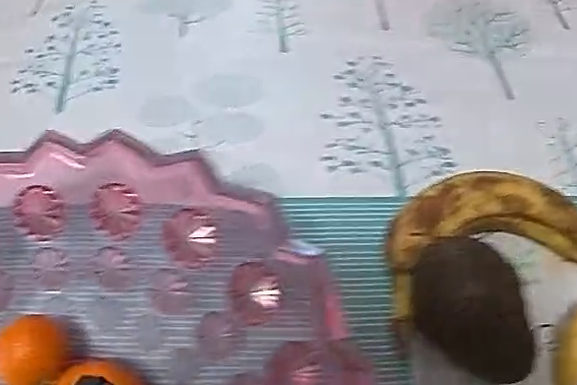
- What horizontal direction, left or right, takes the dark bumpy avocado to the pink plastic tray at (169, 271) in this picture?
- left
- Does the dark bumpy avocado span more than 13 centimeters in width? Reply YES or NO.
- NO
